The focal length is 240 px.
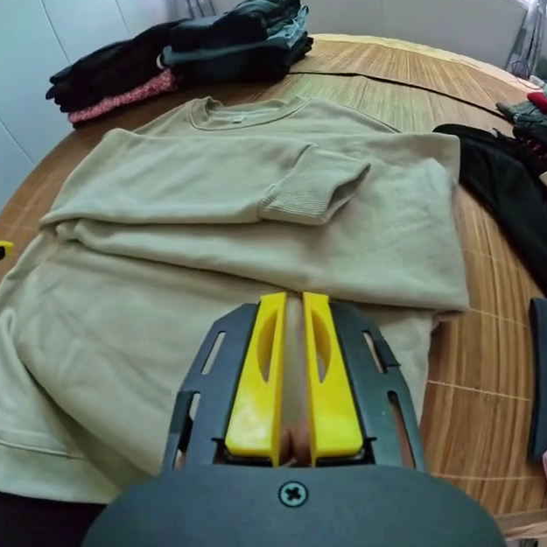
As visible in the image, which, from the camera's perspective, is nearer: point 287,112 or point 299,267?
point 299,267

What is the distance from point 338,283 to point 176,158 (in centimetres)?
25.8

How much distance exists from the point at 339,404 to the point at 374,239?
0.131 m

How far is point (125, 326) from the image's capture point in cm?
17.5

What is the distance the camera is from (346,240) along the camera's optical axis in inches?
6.63

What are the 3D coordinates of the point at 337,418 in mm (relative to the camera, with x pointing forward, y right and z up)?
(59, 18, -41)

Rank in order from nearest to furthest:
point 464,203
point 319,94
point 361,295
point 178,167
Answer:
point 361,295, point 464,203, point 178,167, point 319,94

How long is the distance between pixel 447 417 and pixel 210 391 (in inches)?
5.54

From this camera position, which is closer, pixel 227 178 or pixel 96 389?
pixel 96 389

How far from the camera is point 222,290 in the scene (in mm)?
174

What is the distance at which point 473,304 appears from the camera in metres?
0.143

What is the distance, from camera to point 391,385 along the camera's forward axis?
0.217ft

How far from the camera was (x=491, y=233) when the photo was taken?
0.173 meters

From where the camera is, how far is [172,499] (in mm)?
37

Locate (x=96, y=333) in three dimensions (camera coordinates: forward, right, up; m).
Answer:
(0.178, -0.154, -0.045)

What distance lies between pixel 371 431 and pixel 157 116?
23.33 inches

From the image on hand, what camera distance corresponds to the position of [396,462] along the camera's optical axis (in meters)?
0.045

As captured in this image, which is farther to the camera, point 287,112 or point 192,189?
point 287,112

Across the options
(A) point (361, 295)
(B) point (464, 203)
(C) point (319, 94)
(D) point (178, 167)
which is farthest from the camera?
(C) point (319, 94)

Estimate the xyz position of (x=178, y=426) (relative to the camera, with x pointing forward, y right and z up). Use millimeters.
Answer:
(61, -30, -44)

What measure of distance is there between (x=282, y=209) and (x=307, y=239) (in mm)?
30

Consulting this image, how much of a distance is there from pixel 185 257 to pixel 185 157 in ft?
0.539

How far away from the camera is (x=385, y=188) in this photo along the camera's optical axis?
0.648 feet
